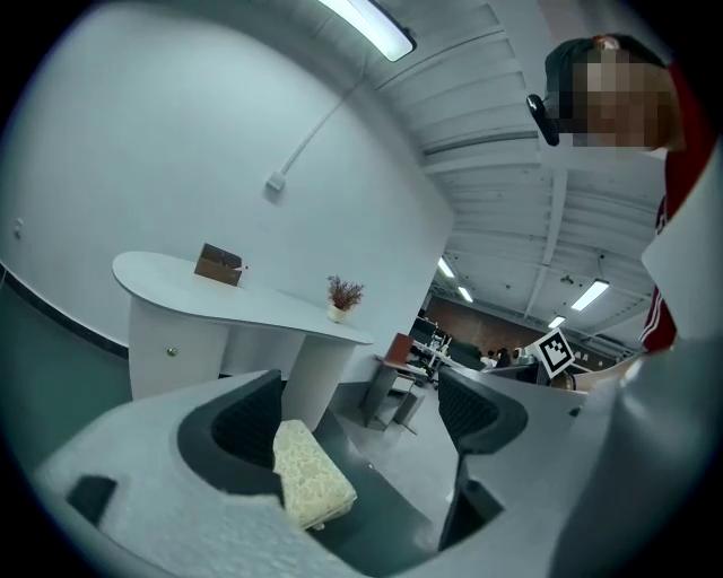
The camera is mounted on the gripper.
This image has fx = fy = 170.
The surface at (416, 251) sits one hundred seventy-eight centimetres from the camera.
The depth of the surface at (506, 326) is four hundred forty-four centimetres.
Looking through the camera, the surface at (473, 203) is about one hundred eighty-seven centimetres away.
The z-distance from the camera to the surface at (250, 157) is seventy-one centimetres.
Looking at the surface at (427, 147) and the surface at (328, 250), the camera sits closer to the surface at (328, 250).
The range from the camera to the surface at (425, 281) is two hundred four centimetres.
Between the surface at (250, 157) and the surface at (506, 326), the distance is six hundred eighty centimetres.
The 3D distance between the surface at (416, 251) and the surface at (328, 250) comes to one hundred four centimetres.
